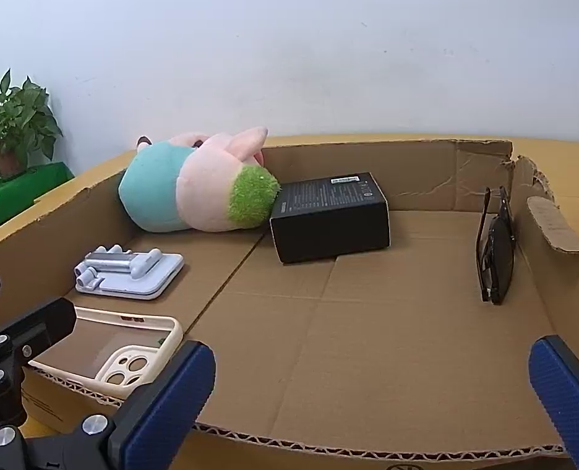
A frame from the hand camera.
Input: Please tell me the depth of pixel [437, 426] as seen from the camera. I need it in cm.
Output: ~16.4cm
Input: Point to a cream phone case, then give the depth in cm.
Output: [122, 350], 24.8cm
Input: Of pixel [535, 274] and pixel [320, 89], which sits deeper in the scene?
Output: pixel [320, 89]
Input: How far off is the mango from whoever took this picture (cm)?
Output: I can't find the mango in this picture.
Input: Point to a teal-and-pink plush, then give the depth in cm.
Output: [190, 188], 36.7cm
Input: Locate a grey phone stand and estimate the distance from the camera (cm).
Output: [128, 273], 32.2cm
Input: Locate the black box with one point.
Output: [333, 216]
